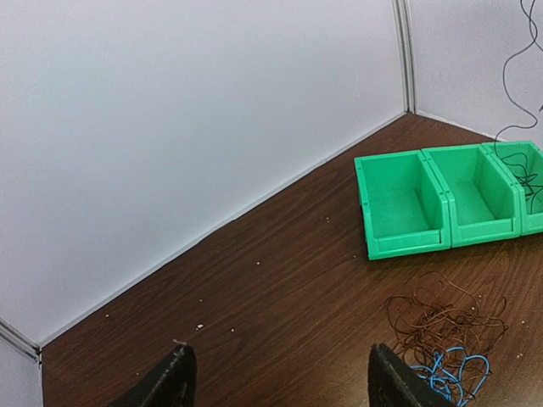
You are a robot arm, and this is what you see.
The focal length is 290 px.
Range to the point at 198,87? 44.8 cm.
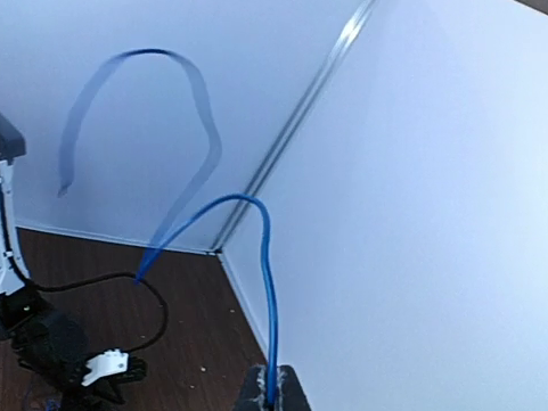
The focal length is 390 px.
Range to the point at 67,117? 70.6 cm.
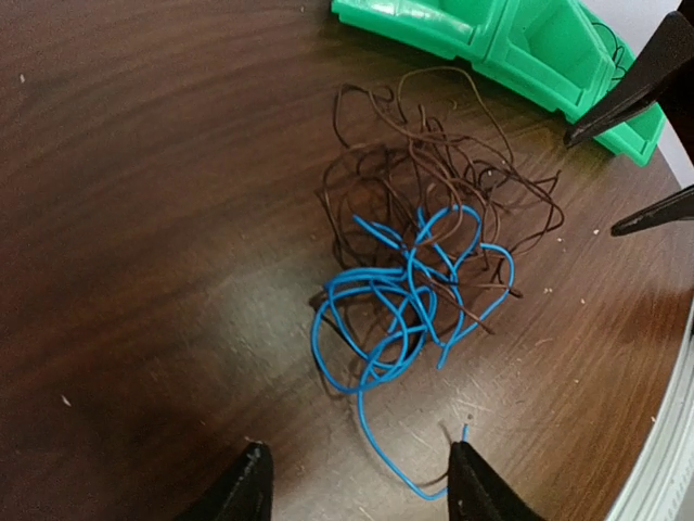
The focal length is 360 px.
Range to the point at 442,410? 17.5 cm.
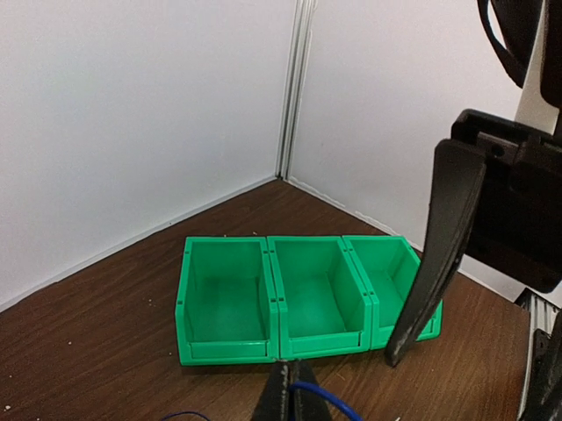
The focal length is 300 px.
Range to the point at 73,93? 32.8 cm.
